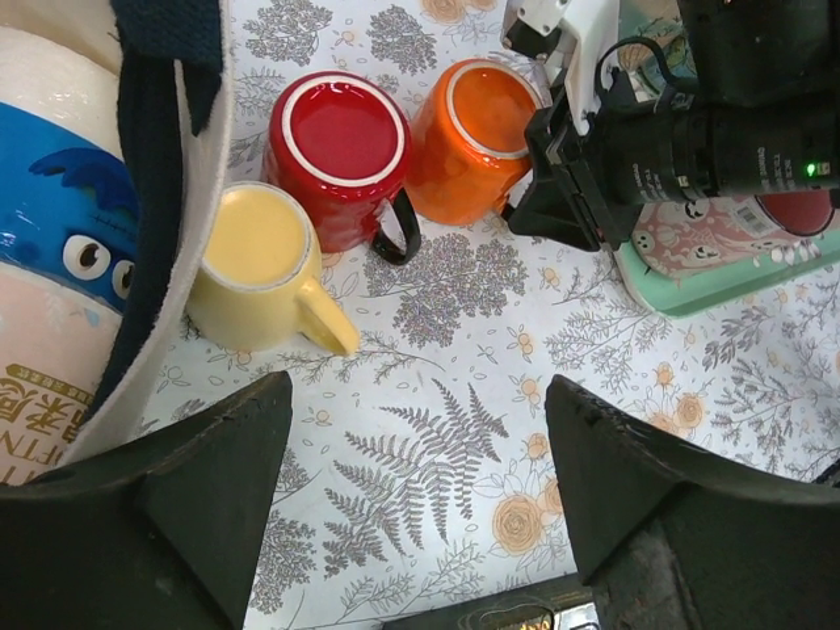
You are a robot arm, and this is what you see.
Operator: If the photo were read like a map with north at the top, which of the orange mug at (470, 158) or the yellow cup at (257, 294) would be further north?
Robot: the orange mug
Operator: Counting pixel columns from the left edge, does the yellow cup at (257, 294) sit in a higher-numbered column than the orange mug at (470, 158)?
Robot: no
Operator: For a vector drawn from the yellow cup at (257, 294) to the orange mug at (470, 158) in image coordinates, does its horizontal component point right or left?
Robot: right
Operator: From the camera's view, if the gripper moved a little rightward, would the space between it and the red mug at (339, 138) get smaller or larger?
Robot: larger
